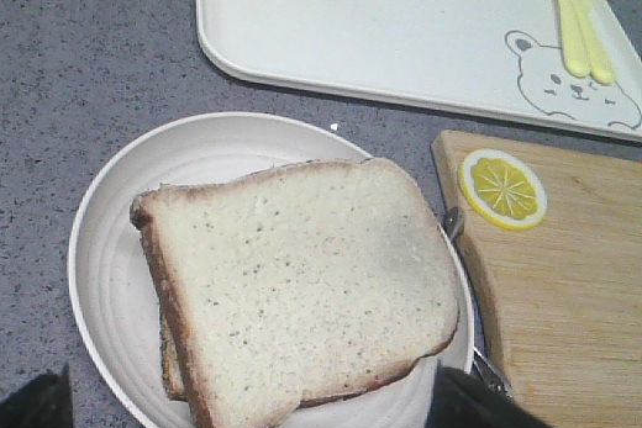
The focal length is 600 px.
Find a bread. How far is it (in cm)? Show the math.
Location: (305, 280)
Endpoints: (246, 177), (344, 396)
Size in the image = sqrt((344 - 246)^2 + (396 - 177)^2) = 240 px
Physical size ≈ 10.2 cm
Depth = focal length * physical size / size in the image = 600 * 10.2 / 240 = 25.5 cm
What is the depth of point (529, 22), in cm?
51.1
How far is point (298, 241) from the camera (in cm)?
26.5
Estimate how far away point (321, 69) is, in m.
0.41
